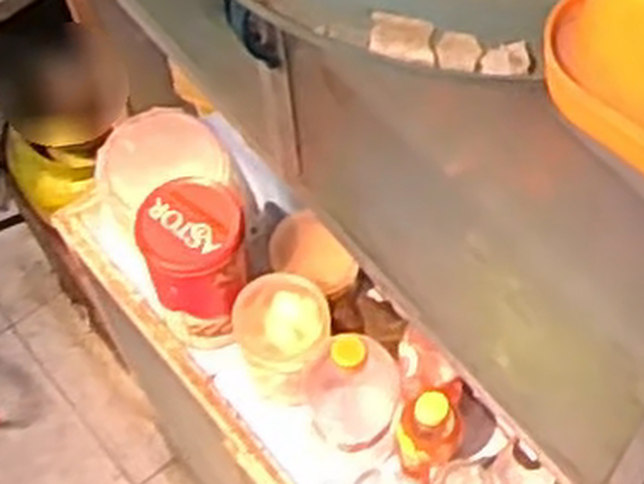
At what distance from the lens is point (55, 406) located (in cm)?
208.4

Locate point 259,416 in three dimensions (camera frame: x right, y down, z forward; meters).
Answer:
(-0.064, 0.180, 1.224)

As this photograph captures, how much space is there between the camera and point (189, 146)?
124.3cm

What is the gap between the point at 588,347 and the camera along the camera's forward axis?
0.595 metres

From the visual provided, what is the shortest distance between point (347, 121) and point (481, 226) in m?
0.111

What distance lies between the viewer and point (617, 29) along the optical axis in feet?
1.164

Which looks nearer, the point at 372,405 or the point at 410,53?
the point at 410,53

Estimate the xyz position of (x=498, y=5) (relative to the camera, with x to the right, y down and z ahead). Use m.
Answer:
(0.064, -0.086, 0.429)

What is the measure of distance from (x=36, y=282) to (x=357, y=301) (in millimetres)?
1224

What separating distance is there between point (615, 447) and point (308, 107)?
0.277 metres

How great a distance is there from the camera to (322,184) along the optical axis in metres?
0.802

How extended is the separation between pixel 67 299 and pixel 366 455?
118.4 cm

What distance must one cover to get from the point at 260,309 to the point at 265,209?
0.567ft

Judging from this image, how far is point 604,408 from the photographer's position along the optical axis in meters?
0.631

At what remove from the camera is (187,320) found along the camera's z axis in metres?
1.229

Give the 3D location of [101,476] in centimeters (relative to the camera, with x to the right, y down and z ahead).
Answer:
(-38.8, 41.5, 212.3)

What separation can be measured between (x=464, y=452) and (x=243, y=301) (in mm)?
262

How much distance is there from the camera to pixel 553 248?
1.884ft

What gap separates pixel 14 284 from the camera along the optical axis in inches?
90.80
